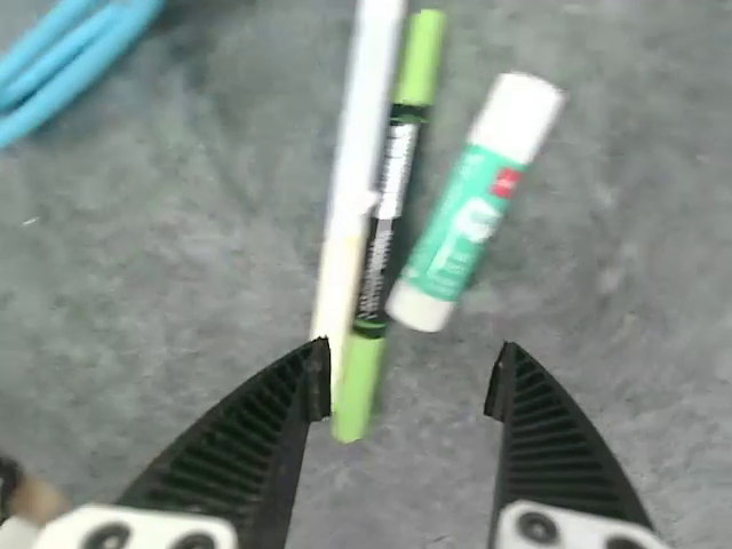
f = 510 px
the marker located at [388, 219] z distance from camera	6.7 inches
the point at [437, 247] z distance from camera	6.5 inches
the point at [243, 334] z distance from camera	7.1 inches
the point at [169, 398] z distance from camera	7.3 inches
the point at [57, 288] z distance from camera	6.6 inches
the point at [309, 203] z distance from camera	6.7 inches
